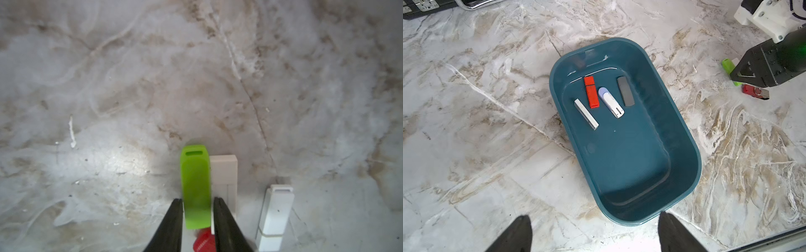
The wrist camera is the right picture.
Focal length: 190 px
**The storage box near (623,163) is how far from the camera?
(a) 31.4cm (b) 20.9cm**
(a)

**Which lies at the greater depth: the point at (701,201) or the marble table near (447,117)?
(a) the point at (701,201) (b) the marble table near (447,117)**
(a)

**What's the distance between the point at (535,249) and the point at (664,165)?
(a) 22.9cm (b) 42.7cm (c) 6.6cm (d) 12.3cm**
(a)

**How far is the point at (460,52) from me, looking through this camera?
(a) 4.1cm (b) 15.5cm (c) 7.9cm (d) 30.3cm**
(d)

